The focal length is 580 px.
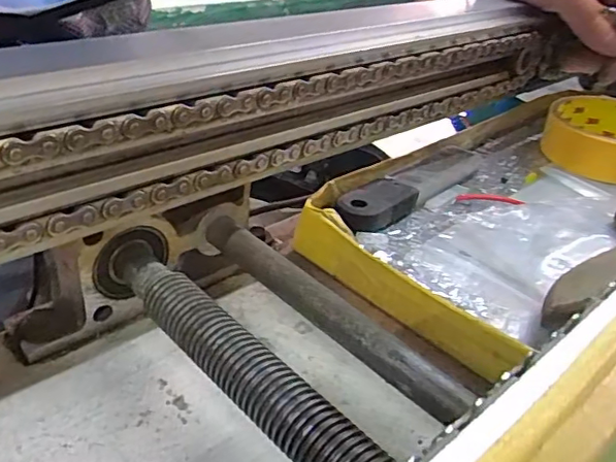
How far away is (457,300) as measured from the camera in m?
0.261

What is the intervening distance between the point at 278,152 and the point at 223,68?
45mm

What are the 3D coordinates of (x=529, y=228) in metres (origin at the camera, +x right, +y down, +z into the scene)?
(0.115, -0.001, 0.305)

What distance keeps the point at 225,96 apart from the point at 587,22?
264 millimetres

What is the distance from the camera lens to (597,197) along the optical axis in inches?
13.85

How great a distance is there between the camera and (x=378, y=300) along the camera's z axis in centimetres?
26.2

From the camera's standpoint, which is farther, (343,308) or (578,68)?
(578,68)

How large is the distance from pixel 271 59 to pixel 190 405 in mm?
141

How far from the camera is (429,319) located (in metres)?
0.242

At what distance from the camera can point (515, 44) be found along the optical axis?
1.170 feet

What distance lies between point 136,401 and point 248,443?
0.046 m

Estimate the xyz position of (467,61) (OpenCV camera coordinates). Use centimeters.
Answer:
(9.0, -9.5, 32.8)

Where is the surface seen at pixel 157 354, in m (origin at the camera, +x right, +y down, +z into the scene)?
(-0.063, 0.051, 0.243)

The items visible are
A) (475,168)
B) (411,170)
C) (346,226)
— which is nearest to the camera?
(346,226)

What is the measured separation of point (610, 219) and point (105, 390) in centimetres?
28.0

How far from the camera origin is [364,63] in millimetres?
272

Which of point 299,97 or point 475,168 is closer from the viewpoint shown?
point 299,97

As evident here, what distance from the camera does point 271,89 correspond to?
236 millimetres

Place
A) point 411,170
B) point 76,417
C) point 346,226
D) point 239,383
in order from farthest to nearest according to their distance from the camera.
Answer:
point 411,170 > point 346,226 > point 76,417 > point 239,383

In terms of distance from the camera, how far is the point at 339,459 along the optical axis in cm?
16.5

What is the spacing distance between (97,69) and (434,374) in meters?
0.154

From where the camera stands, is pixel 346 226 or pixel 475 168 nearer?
pixel 346 226

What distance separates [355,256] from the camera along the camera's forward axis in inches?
10.57
